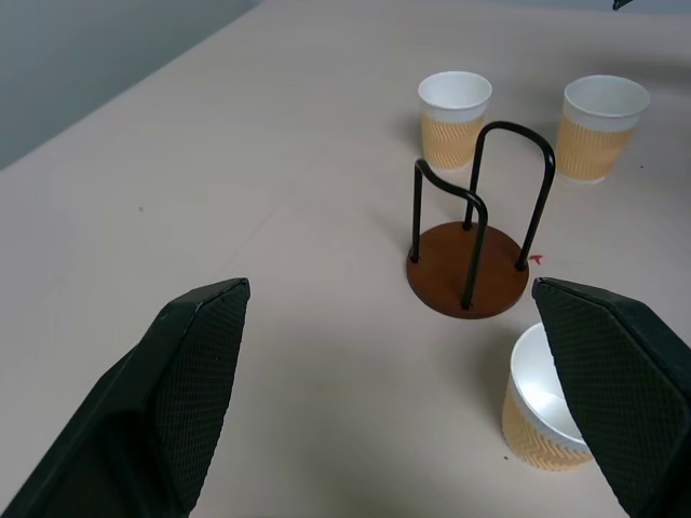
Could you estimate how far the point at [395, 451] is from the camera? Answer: The depth is 11.4 in.
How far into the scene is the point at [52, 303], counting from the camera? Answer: I'd say 16.2 in.
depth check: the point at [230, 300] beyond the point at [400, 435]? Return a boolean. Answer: false
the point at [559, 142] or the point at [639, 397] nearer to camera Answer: Pretty sure it's the point at [639, 397].
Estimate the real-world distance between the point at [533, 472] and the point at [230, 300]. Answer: Approximately 10.4 in.
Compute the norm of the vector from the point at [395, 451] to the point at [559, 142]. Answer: Straight line: 13.4 in.
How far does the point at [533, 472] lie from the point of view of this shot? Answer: The depth is 10.7 in.
